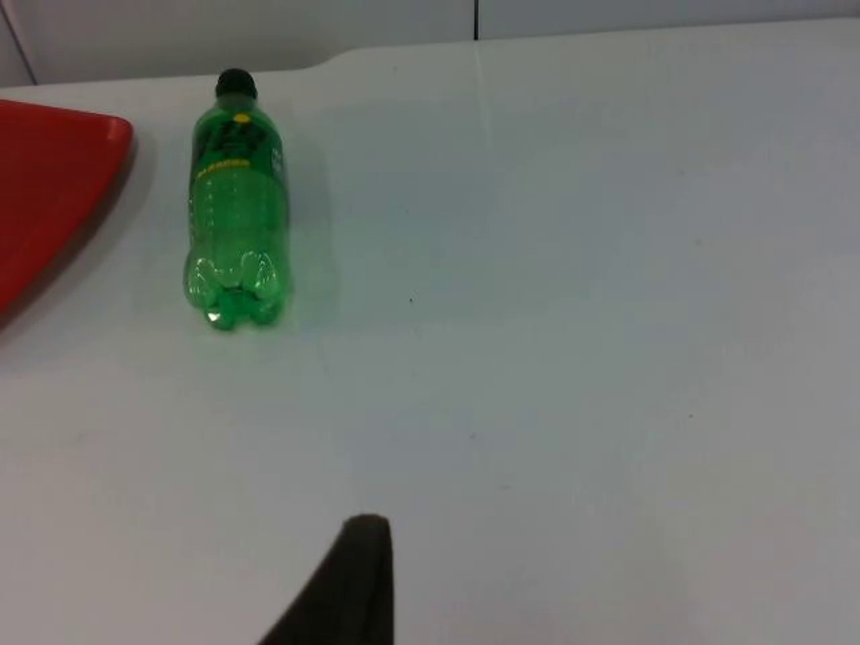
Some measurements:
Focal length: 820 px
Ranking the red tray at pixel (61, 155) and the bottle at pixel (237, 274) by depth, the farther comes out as the red tray.
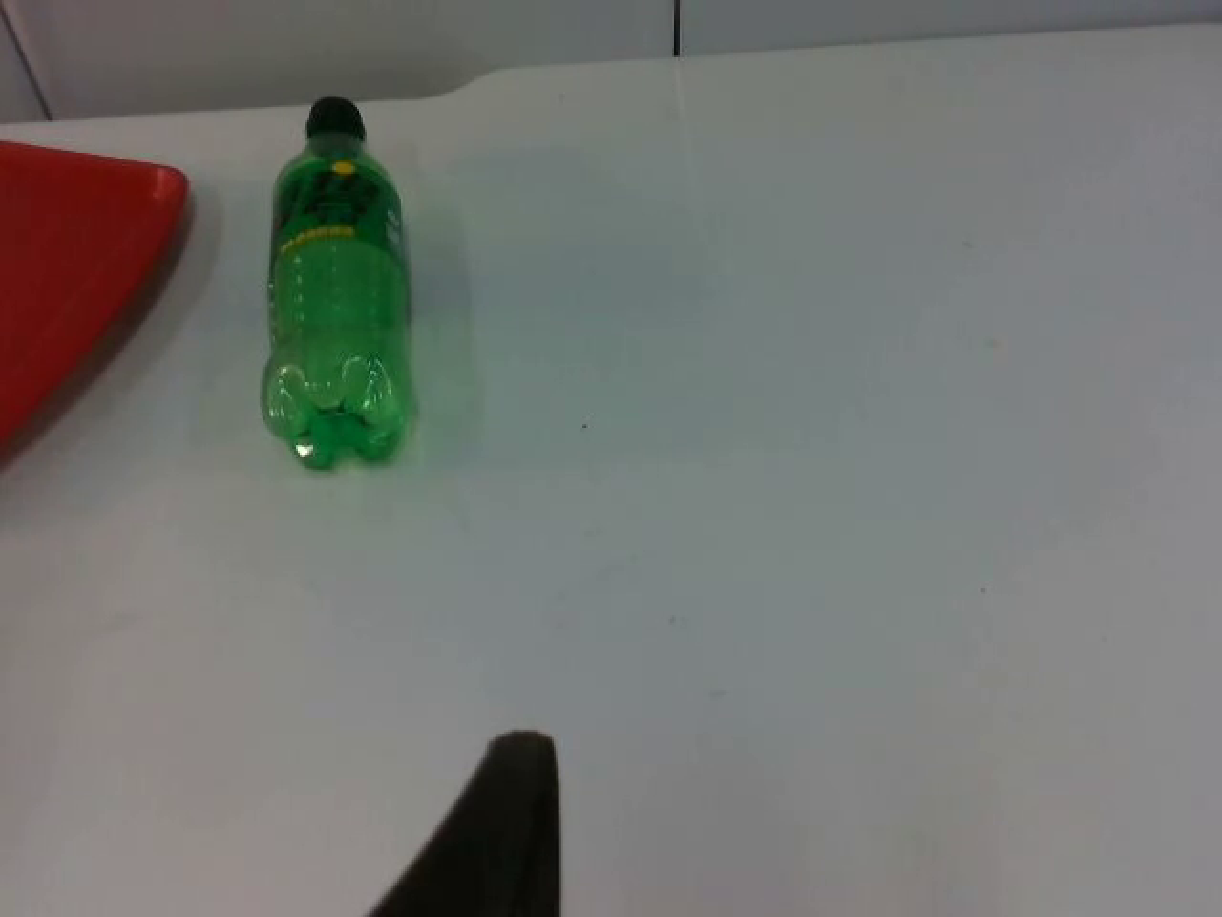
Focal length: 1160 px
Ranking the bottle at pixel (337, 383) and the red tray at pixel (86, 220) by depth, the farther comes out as the red tray.
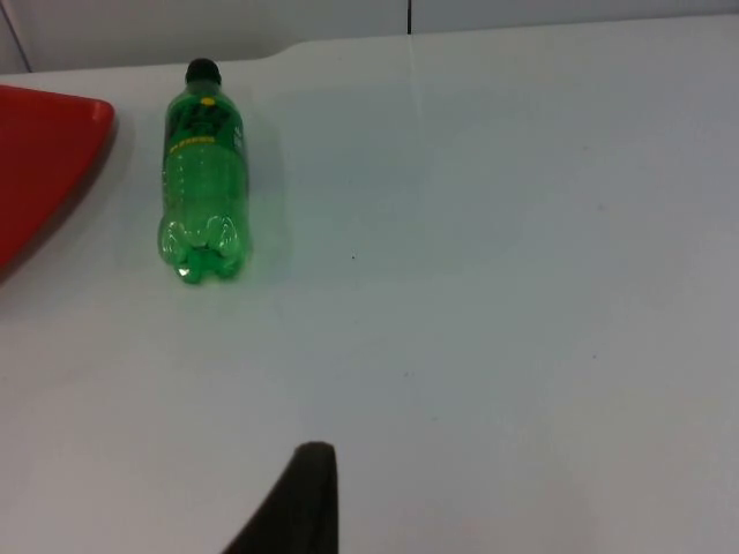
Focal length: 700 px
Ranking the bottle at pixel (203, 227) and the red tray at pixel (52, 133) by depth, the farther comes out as the red tray.
